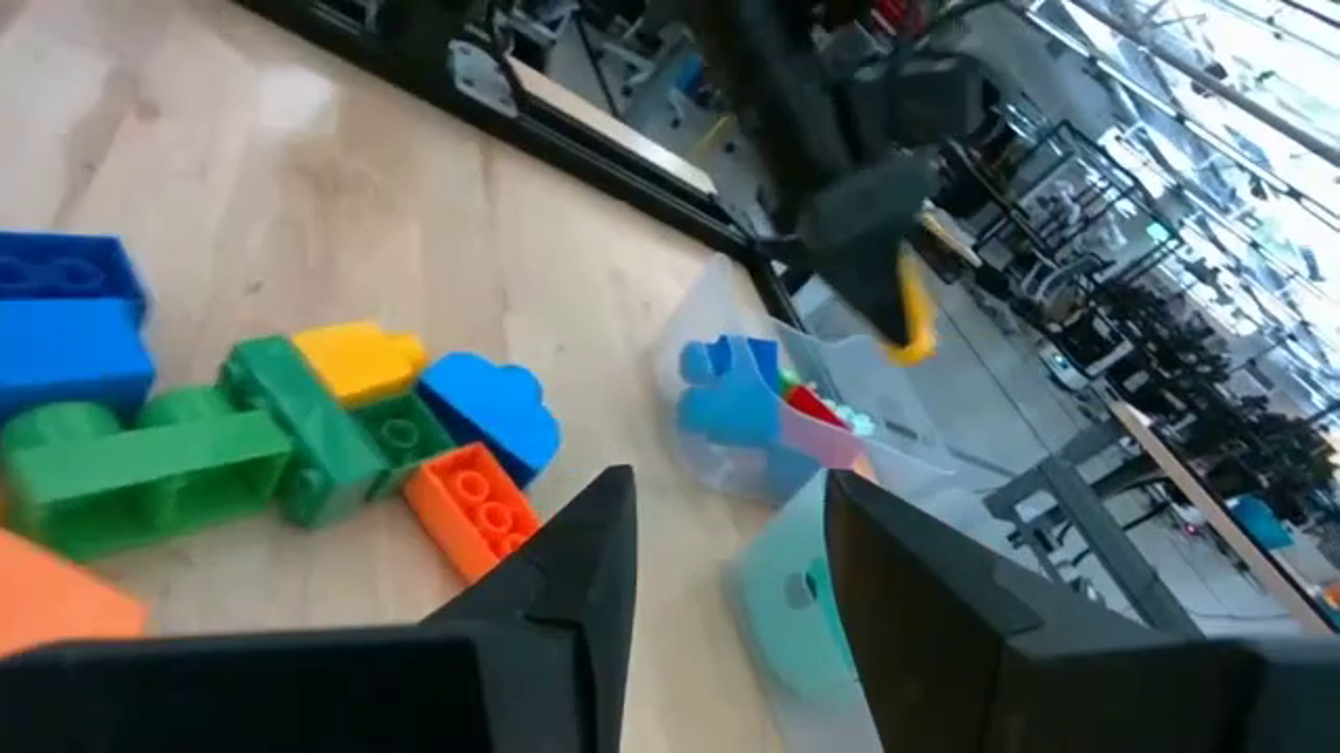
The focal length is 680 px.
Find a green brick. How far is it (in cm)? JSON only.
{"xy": [266, 377], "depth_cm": 22.7}
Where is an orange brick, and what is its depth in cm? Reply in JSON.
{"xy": [467, 500], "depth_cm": 26.1}
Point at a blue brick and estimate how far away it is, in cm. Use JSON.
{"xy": [76, 358], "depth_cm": 19.3}
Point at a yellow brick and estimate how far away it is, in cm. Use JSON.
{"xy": [369, 362], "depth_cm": 26.0}
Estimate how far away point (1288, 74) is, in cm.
395.1
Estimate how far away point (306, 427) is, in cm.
22.4
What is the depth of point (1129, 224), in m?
4.42
